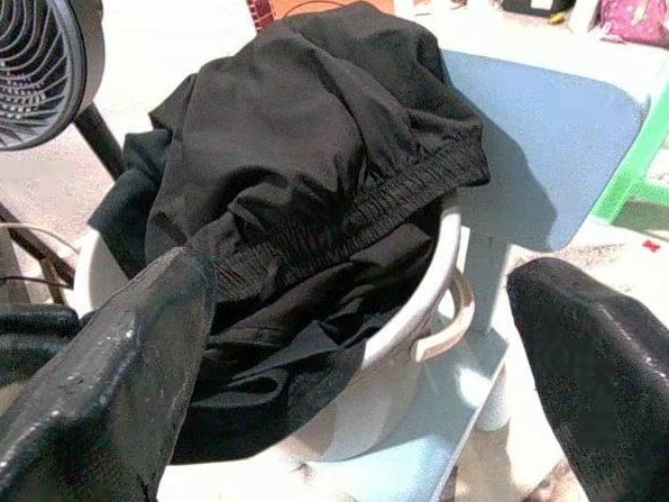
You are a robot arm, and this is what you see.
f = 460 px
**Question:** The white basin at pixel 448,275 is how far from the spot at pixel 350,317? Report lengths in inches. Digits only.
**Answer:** 2.9

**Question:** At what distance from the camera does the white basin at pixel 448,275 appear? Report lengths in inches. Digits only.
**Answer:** 12.3

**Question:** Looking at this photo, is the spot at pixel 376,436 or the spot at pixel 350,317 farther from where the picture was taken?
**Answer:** spot at pixel 376,436

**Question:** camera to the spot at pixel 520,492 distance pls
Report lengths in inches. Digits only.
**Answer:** 28.3

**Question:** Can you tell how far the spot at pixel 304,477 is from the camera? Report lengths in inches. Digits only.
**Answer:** 30.9

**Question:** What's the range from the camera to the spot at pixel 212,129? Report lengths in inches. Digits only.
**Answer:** 14.5

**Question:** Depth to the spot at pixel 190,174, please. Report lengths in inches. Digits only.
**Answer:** 13.9

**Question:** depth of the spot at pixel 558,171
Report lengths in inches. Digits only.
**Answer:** 14.9

